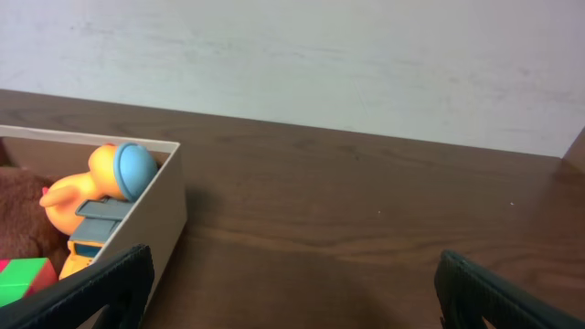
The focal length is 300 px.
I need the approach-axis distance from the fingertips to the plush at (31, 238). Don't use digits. Eleven centimetres.
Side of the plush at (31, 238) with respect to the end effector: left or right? Left.
